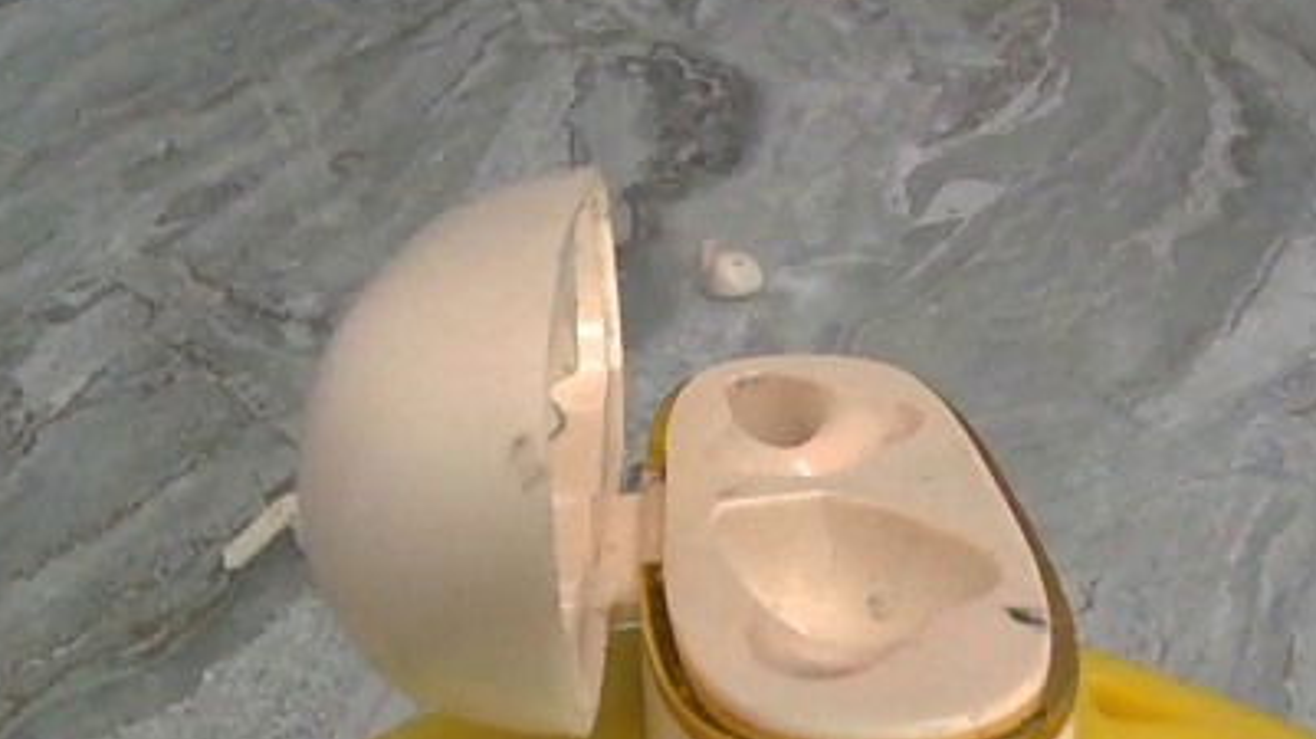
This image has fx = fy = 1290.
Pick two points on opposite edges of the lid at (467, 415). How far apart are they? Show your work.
Real size: about 2.7 cm
Opposite edges: (467, 205), (467, 714)
Size in pixels = 714 - 205 = 509 px
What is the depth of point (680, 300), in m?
0.41
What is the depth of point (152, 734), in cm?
29.6
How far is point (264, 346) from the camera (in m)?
0.41
